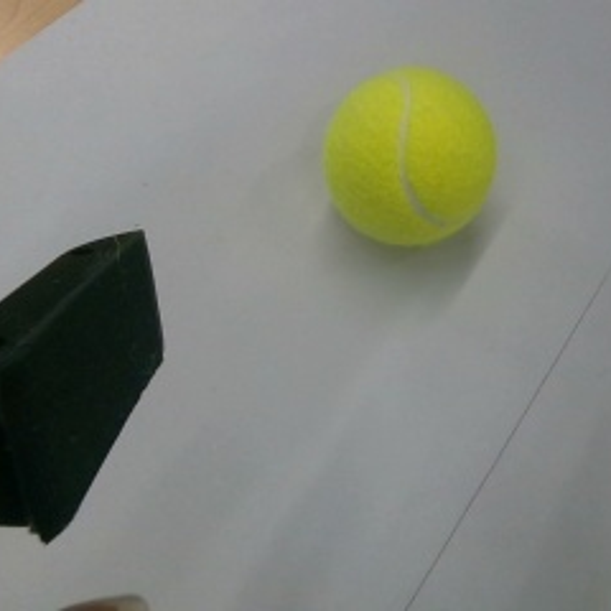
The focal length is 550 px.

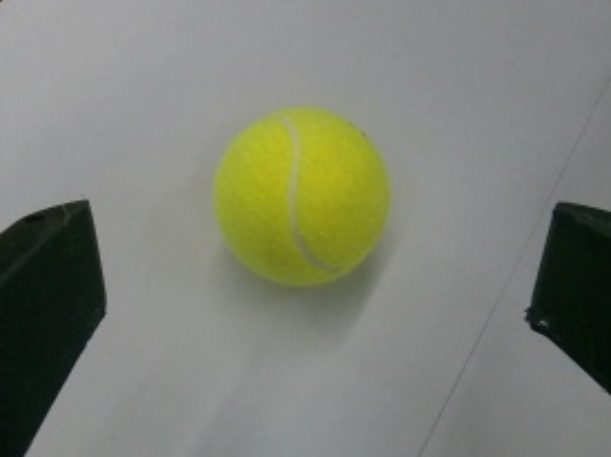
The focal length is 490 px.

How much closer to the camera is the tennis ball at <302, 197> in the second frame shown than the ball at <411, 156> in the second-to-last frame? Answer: 30 mm
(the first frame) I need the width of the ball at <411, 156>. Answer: 61 mm
